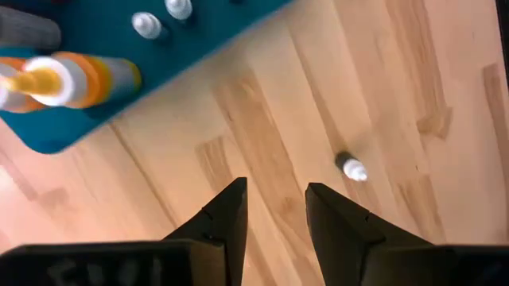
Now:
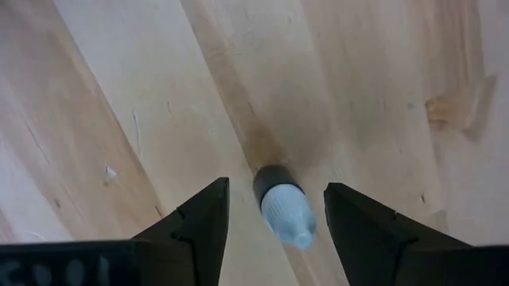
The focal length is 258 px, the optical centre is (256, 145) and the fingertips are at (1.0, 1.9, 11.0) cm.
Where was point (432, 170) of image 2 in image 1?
[421, 154]
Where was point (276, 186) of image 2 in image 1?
[348, 160]
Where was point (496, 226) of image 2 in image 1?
[459, 183]
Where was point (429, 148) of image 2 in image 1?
[419, 143]
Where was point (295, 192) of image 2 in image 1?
[356, 161]
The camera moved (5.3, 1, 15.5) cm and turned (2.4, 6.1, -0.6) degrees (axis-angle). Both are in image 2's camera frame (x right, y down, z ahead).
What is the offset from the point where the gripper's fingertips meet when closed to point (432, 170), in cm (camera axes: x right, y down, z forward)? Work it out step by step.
In image 1: (421, 154)
Lens distortion: small
Corrected for the turn = (421, 154) rotated by (-2.4, -6.1, 0.6) degrees = (385, 165)
Shift in x = 385 − 432 = -47 px
Pixels from centre = 385 − 256 = 129 px
Depth = (focal length × move right − pixels from centre × move ahead) / shift = (258 × 5.3 − 129 × 15.5) / (-47) = (1367.4 − 1999.5) / (-47) = -632.1 / (-47) = 13.4 cm
Right of the camera = (x − centre x) × depth / focal length = (432 − 256) × 13.4 / 258 = 9.1 cm
Down from the camera = (y − centre y) × depth / focal length = (170 − 145) × 13.4 / 258 = 1.3 cm
Offset = (right, down, depth) − fingertips = (9.1, 1.3, 13.4) − (1.0, 1.9, 11.0) = (8.1, -0.6, 2.4) cm
Between the fingers? no
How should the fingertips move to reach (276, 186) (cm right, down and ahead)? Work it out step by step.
In image 1: (348, 160)
Lens distortion: small
Corrected for the turn = (348, 160) rotated by (-2.4, -6.1, 0.6) degrees = (318, 171)
Shift in x = 318 − 276 = 42 px
Pixels from centre = 318 − 256 = 62 px
Depth = (focal length × move right − pixels from centre × move ahead) / shift = (258 × 5.3 − 62 × 15.5) / 42 = (1367.4 − 961) / 42 = 406.4 / 42 = 9.7 cm
Right of the camera = (x − centre x) × depth / focal length = (276 − 256) × 9.7 / 258 = 0.8 cm
Down from the camera = (y − centre y) × depth / focal length = (186 − 145) × 9.7 / 258 = 1.5 cm
Offset = (right, down, depth) − fingertips = (0.8, 1.5, 9.7) − (1.0, 1.9, 11.0) = (-0.2, -0.4, -1.3) cm
Between the fingers? yes
